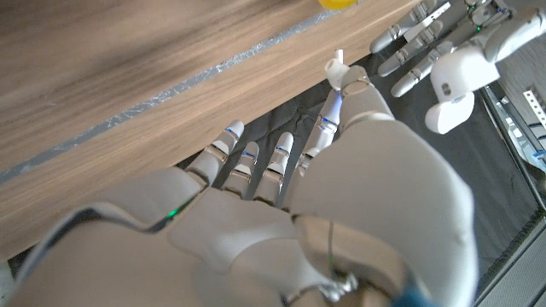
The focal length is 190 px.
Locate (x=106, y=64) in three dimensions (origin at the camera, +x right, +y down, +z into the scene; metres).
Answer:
(-0.158, -0.082, 0.176)

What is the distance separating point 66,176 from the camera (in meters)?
0.28

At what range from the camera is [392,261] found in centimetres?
4.8

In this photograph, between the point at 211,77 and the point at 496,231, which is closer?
the point at 211,77

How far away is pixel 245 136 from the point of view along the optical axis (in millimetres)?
527

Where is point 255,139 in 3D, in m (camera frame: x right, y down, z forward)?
(-0.059, -0.053, 0.534)

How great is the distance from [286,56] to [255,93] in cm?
9.2

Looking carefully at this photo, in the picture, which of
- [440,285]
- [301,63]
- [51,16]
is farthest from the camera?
[301,63]

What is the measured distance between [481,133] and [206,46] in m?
1.02

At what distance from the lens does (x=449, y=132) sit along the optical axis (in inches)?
27.55

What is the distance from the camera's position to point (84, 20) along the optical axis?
14.1cm

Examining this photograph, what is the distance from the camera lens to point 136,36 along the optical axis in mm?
170

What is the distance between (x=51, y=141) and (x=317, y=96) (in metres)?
0.57

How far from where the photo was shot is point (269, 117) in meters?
0.55

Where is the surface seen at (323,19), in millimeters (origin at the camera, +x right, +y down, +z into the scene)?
(78, -215, 313)

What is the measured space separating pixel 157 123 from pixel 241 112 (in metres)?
0.19

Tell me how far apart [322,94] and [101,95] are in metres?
0.54

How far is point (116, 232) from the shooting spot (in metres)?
0.05

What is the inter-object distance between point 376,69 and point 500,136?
0.59 meters

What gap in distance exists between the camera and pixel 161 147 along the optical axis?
1.205 feet

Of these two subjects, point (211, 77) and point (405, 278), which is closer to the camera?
point (405, 278)

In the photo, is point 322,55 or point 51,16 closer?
point 51,16

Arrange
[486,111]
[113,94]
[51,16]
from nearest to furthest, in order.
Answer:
[51,16] → [113,94] → [486,111]
